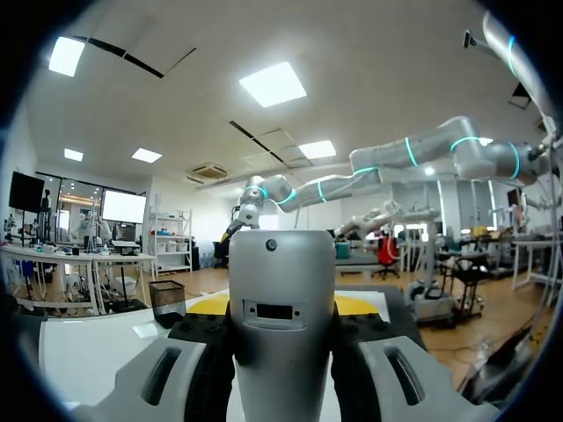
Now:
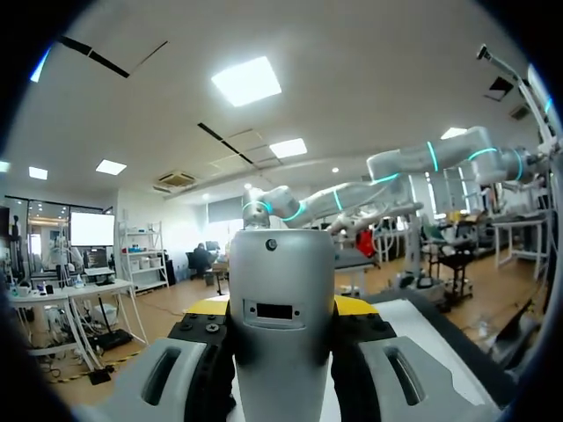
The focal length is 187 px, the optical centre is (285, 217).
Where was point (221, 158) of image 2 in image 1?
[252, 155]
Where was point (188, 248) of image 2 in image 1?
[216, 238]
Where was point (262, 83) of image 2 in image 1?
[287, 85]
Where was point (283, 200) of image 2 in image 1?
[276, 186]
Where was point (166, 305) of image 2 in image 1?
[187, 287]
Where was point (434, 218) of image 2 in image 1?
[459, 232]
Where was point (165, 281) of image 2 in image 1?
[189, 266]
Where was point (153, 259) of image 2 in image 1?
[180, 244]
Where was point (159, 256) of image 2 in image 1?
[186, 242]
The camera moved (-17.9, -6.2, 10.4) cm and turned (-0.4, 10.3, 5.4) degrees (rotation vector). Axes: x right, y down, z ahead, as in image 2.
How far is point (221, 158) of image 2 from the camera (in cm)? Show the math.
Same point in image 1: (252, 155)
Lens distortion: too large to triangulate
Depth ≈ 328.3 cm
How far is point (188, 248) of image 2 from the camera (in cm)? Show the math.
Same point in image 1: (216, 238)
Lens distortion: too large to triangulate
Depth ≈ 510.6 cm
